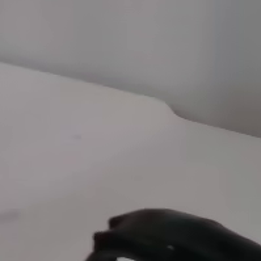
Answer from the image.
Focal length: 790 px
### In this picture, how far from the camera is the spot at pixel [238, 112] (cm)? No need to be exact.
It's 69 centimeters away.

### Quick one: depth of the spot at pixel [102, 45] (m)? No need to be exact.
Around 0.79 meters.

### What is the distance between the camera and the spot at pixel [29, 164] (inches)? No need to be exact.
Estimated at 25 inches.

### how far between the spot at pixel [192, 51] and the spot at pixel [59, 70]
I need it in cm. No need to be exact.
About 20 centimeters apart.

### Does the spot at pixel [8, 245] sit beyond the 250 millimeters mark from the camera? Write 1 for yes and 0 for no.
1

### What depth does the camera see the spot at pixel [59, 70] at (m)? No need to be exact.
The depth is 0.86 meters.

